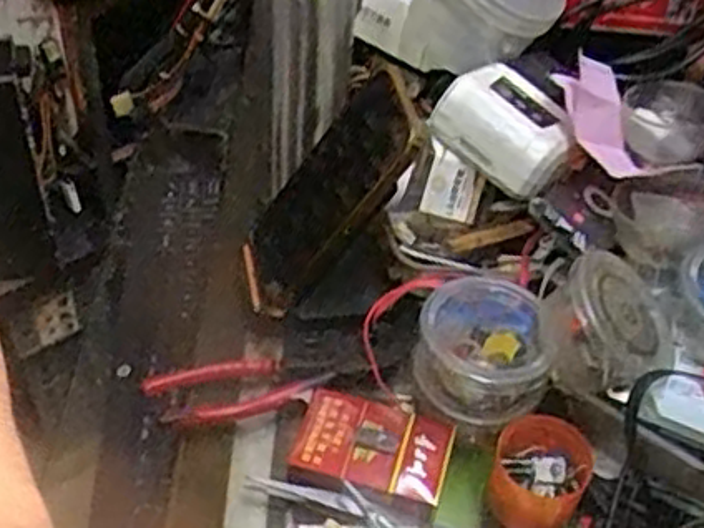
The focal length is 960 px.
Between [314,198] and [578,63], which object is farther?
[314,198]

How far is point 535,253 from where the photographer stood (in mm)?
615

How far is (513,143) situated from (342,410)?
195 mm

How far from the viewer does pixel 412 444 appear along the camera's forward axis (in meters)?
0.554

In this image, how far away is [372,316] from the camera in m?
0.609

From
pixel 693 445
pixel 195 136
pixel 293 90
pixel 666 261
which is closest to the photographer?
pixel 693 445

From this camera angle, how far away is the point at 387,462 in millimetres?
546

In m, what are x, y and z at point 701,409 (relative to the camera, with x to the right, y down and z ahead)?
(0.193, 0.080, 0.530)

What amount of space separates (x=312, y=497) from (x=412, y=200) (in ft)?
0.659

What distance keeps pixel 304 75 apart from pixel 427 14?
0.116m

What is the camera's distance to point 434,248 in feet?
2.062

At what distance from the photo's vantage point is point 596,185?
58.0 cm

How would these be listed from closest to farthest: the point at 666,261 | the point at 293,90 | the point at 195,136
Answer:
the point at 666,261 → the point at 293,90 → the point at 195,136

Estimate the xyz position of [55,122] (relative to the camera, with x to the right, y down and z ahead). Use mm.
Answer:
(-319, -153, 1031)

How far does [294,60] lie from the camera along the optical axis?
2.073 ft

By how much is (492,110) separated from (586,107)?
7.5 centimetres

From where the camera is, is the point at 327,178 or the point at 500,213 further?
the point at 327,178

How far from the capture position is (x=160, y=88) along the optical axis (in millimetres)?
1021

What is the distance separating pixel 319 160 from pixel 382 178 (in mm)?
75

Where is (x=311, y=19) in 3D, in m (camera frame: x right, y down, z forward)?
(-0.025, -0.153, 0.600)

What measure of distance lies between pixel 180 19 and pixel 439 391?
1.921 ft

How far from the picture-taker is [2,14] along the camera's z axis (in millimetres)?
1050
